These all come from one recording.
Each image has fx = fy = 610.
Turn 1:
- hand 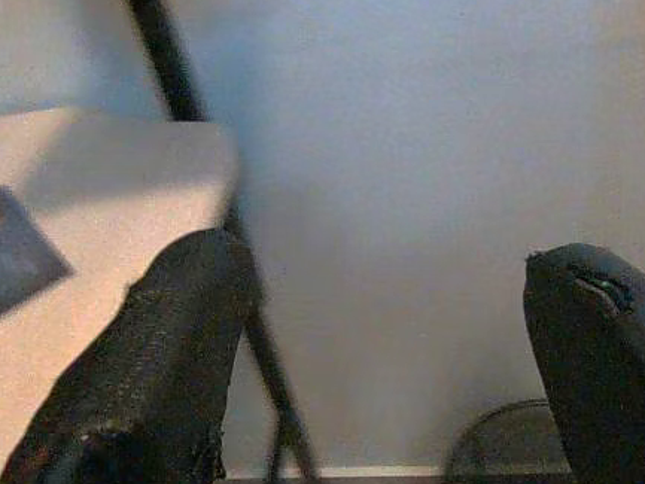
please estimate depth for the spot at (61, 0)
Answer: around 39.0 cm
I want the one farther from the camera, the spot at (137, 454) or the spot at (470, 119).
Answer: the spot at (470, 119)
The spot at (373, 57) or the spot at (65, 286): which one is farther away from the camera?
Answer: the spot at (373, 57)
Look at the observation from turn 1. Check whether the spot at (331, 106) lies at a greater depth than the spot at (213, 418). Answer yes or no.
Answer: yes
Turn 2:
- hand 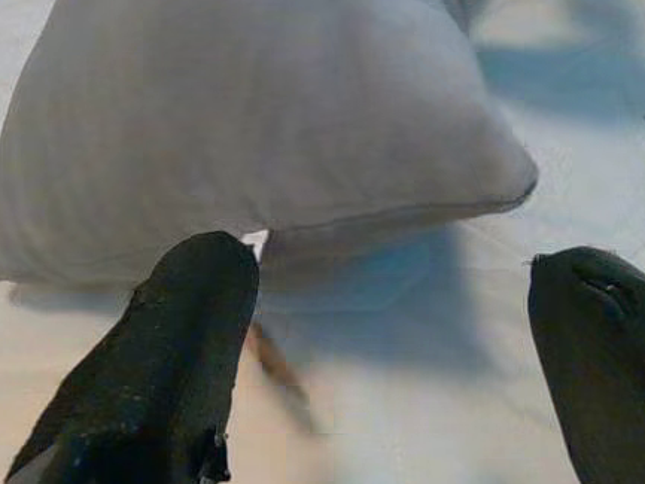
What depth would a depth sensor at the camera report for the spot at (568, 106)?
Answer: around 30.3 cm
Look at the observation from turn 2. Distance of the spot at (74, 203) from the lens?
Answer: around 23.3 cm
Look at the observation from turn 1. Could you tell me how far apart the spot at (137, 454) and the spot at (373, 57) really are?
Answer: around 39.9 cm
